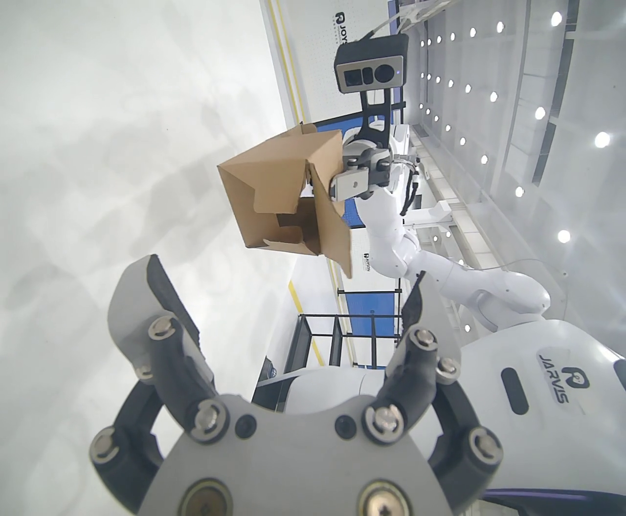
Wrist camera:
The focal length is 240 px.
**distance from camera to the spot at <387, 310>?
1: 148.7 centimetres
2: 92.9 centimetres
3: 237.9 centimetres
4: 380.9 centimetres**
4: 380.9 centimetres

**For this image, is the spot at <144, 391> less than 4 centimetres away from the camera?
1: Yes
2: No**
2: No

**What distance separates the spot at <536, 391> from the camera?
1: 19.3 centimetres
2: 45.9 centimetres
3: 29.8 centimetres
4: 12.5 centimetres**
3: 29.8 centimetres

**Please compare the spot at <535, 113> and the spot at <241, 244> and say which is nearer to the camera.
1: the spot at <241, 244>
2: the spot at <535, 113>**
1: the spot at <241, 244>

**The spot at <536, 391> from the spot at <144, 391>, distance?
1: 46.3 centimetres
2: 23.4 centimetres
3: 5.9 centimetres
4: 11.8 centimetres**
1: 46.3 centimetres

